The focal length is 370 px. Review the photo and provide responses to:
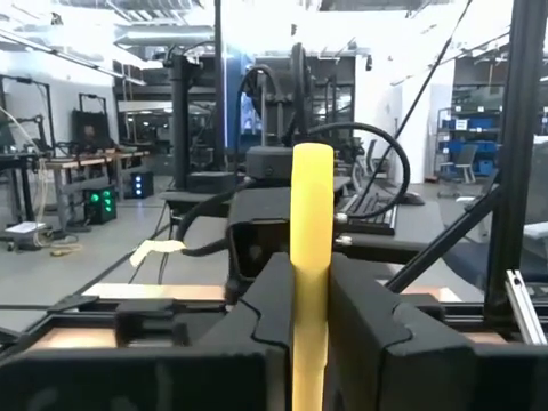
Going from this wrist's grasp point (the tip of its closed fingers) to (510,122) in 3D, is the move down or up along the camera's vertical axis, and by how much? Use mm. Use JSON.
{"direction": "up", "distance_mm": 142}

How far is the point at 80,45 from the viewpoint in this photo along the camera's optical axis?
5086 mm

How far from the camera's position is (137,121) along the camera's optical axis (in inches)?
209.38

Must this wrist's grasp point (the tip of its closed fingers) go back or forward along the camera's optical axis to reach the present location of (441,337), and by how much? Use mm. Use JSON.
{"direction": "back", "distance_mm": 50}

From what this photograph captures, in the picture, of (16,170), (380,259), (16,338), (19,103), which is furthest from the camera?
(19,103)

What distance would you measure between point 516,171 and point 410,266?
0.21 metres

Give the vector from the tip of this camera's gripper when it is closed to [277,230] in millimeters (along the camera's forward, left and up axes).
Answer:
(98, 9, 6)

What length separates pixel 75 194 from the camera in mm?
4628

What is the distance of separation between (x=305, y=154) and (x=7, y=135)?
15.005 feet

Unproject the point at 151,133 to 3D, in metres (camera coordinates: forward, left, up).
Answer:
(5.369, 1.780, 1.051)

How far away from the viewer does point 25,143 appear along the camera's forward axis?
3.92m

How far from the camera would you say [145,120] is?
5324 millimetres

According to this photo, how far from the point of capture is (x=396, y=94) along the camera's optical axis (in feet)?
17.14

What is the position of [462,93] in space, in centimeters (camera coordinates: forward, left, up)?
(520.2, -268.2, 159.7)

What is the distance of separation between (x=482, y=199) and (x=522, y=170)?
68mm

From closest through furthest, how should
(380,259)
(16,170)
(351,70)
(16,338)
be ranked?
(16,338) < (380,259) < (16,170) < (351,70)

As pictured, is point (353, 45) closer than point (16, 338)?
No

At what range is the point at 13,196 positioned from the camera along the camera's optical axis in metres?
4.03

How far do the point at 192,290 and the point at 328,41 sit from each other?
4807 mm

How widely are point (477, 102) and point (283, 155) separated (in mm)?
5865

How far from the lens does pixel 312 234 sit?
3.79 inches

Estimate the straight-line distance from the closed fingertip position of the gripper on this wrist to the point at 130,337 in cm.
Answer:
15.6

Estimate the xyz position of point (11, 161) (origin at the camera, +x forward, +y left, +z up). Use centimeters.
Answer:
(370.4, 263.6, 44.2)

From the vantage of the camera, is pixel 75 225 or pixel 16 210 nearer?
pixel 16 210

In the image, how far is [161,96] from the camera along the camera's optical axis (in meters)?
5.39

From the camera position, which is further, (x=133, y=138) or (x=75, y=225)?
(x=133, y=138)

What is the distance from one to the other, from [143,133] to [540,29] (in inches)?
213.26
